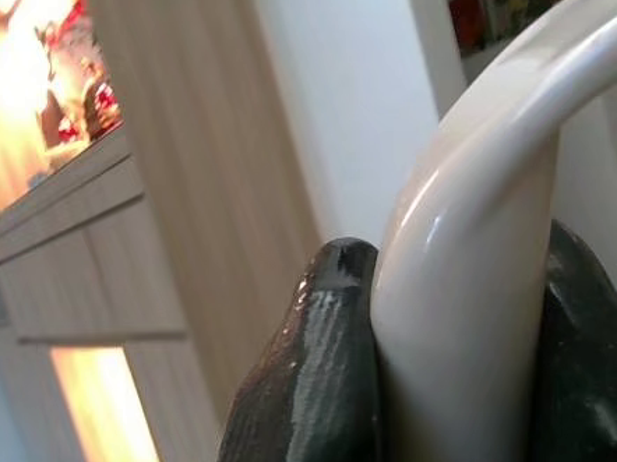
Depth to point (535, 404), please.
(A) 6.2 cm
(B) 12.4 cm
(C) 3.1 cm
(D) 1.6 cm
(A) 6.2 cm
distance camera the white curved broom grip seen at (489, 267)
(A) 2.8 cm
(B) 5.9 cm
(B) 5.9 cm
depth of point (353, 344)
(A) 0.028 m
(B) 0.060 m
(B) 0.060 m
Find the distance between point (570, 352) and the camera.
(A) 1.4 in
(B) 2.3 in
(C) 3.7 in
(B) 2.3 in
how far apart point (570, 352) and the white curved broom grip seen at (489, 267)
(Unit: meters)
0.013 m
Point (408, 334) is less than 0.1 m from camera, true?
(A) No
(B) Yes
(B) Yes
